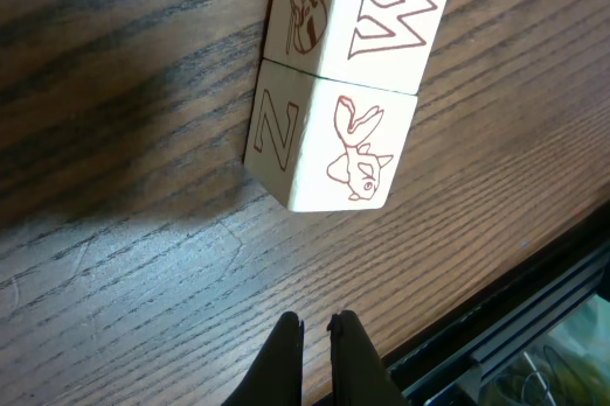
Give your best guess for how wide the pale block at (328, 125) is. Something like 39 millimetres.
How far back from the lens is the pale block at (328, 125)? I'd estimate 81 millimetres.
